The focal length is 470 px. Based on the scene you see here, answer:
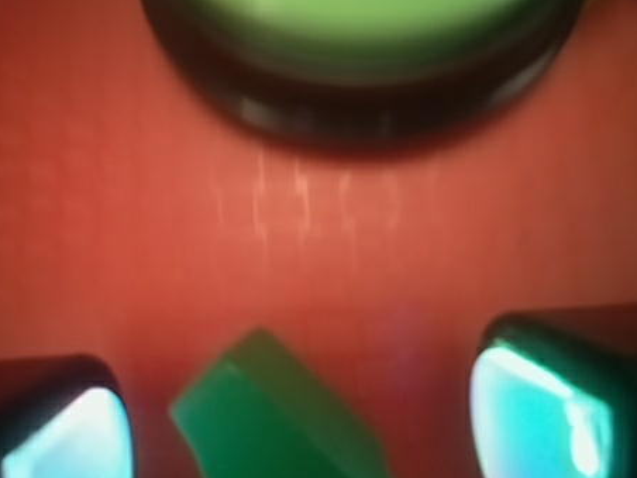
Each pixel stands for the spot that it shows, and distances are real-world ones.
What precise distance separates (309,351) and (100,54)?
0.079 meters

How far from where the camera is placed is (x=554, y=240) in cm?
9.6

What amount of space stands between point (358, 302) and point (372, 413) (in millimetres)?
22

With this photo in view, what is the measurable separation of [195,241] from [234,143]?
22 millimetres

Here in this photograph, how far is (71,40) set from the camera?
0.099 m

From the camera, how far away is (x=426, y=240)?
0.096 metres

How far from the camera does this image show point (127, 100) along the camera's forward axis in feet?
0.323

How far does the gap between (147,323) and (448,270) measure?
0.063 meters

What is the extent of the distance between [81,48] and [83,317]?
0.195 ft

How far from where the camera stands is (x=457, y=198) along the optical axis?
0.096m

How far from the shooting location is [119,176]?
9.8cm

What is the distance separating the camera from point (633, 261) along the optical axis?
3.75 inches

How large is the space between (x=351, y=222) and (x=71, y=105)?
0.067 m

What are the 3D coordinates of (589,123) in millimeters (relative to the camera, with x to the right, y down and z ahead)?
(58, -24, 97)

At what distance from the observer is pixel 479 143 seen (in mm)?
97

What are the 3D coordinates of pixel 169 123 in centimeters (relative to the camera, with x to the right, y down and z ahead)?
(-3.2, -2.5, 9.8)

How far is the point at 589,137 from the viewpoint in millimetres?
97

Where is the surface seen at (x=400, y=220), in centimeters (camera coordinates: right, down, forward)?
(1.7, -0.4, 9.6)
